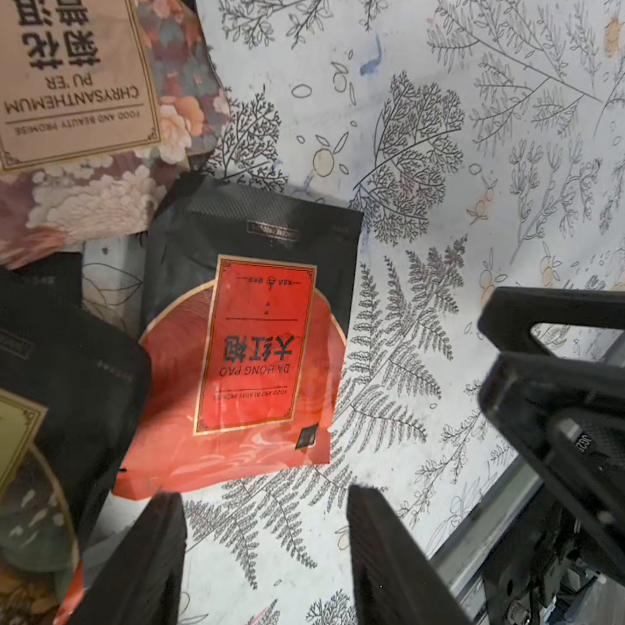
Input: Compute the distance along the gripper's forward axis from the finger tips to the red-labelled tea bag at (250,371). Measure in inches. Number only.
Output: 1.6
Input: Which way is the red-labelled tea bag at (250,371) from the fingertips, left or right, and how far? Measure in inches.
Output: 0.1 to the left
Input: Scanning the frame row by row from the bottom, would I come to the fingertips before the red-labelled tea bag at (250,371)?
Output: yes
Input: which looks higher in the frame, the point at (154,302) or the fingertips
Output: the point at (154,302)
